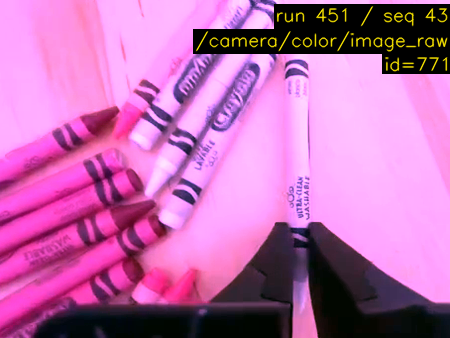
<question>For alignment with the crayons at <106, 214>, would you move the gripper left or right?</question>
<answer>For alignment with the crayons at <106, 214>, the direction of travel is left.</answer>
